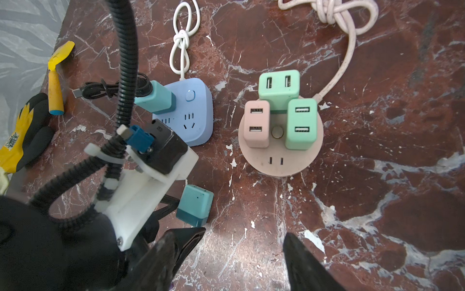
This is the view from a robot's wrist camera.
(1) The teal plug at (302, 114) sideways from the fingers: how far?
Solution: right: 74 millimetres
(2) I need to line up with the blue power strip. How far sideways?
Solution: left: 52 millimetres
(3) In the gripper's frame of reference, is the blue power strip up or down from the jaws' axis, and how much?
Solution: up: 10 millimetres
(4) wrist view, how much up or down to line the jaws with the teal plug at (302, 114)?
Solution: up: 44 millimetres
